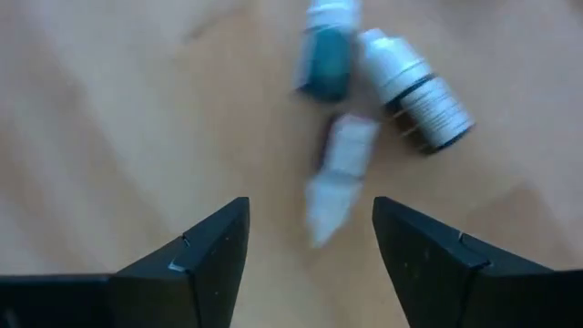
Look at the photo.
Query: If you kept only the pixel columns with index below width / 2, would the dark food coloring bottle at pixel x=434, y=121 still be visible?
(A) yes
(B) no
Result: (B)
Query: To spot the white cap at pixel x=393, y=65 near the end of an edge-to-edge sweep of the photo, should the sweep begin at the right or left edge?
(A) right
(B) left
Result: (B)
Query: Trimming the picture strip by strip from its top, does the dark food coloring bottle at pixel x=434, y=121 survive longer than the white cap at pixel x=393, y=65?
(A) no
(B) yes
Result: (B)
